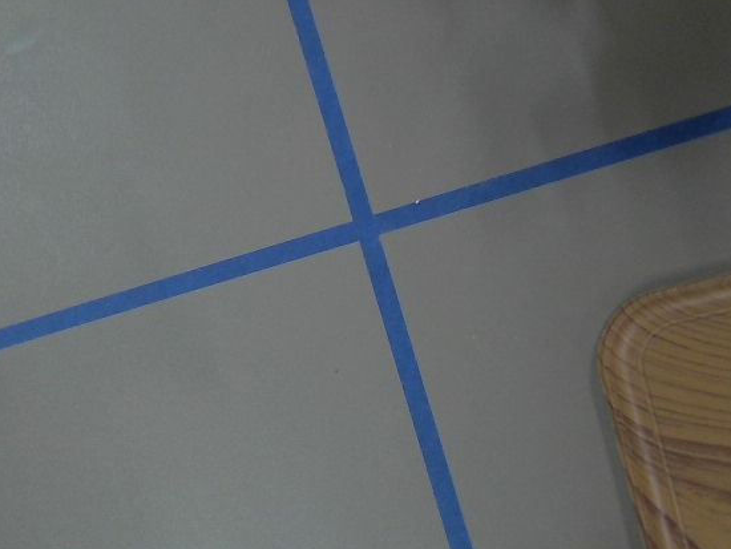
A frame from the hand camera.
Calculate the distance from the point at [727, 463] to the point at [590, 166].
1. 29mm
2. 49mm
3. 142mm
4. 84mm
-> 3
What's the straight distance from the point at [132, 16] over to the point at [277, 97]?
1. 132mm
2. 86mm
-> 2
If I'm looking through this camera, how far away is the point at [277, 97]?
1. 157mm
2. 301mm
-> 2
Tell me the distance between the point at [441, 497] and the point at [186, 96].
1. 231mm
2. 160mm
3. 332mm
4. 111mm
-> 1
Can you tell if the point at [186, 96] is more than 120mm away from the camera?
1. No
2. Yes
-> 2
